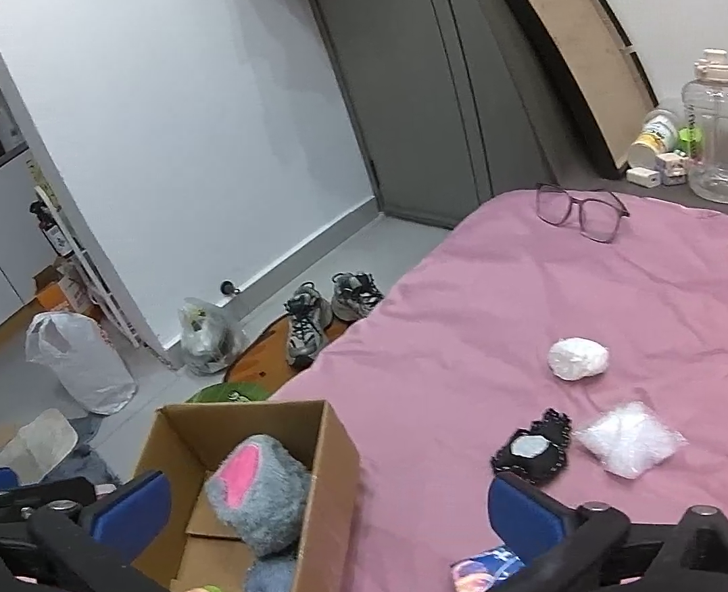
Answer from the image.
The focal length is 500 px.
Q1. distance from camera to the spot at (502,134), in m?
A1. 1.298 m

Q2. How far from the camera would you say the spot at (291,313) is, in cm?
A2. 128.7 cm

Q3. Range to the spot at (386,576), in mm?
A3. 329 mm

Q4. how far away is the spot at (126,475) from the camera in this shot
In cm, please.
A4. 111.0 cm

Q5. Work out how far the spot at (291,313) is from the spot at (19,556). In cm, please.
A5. 122.8 cm

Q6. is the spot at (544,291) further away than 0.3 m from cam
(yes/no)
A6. Yes

